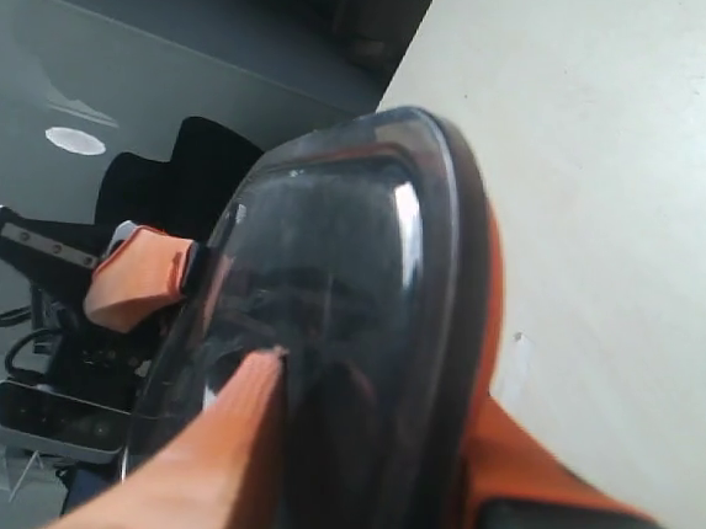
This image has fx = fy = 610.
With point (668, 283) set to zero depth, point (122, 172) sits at 96.0 cm.
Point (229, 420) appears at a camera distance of 8.9 cm.
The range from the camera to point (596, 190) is 40.9 cm.
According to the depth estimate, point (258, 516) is 6.8 cm from the camera.
